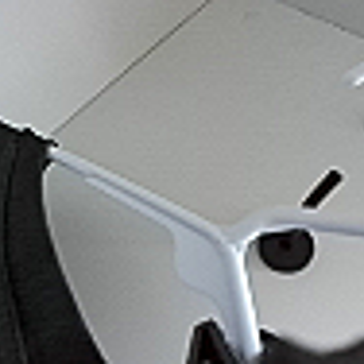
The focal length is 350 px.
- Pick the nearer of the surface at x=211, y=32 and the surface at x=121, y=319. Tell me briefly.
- The surface at x=121, y=319, by the look of it.
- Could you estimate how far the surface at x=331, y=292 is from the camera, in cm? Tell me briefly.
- Maybe 25.9 centimetres.
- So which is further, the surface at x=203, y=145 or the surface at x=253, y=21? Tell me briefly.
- The surface at x=253, y=21, by depth.
